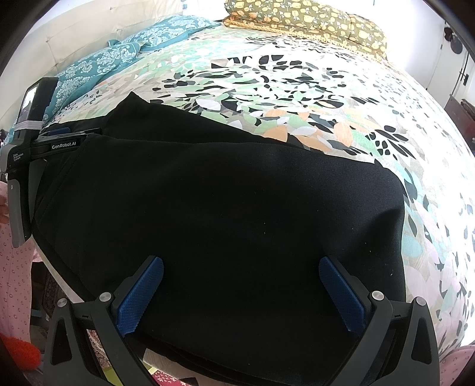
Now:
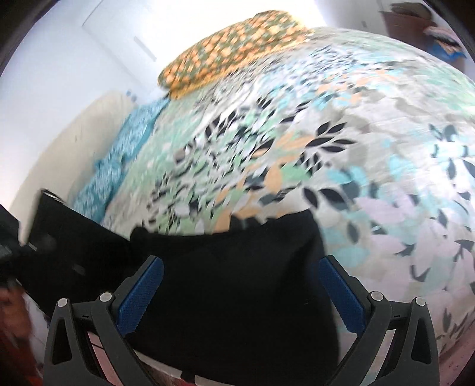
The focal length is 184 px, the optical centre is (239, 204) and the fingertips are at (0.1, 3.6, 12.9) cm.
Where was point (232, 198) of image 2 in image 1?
[291, 121]
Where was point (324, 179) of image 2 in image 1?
[392, 165]
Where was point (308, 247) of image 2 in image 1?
[394, 216]
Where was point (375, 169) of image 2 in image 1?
[428, 189]
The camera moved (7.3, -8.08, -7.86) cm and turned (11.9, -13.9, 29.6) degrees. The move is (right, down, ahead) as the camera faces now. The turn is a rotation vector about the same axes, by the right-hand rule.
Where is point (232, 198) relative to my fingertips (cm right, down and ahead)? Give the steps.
In image 1: (291, 121)
Lens distortion: too large to triangulate
Depth ≈ 28.1 cm
Right of the camera = (x − centre x) × depth ÷ focal length = (232 − 239) × 28.1 ÷ 184 = -1.1 cm
Down from the camera = (y − centre y) × depth ÷ focal length = (198 − 204) × 28.1 ÷ 184 = -0.9 cm
Offset = (right, down, depth) − fingertips = (-1.1, -0.9, 28.1) − (0.1, 3.6, 12.9) = (-1.2, -4.5, 15.2) cm
Would closing now pinch that exact spot? no
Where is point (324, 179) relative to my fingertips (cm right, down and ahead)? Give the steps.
In image 1: (392, 165)
Lens distortion: too large to triangulate
Depth ≈ 21.1 cm
Right of the camera ≈ 10.6 cm
Down from the camera ≈ -3.1 cm
Offset = (right, down, depth) − fingertips = (10.6, -3.1, 21.1) − (0.1, 3.6, 12.9) = (10.5, -6.7, 8.2) cm
Would closing now pinch that exact spot? no
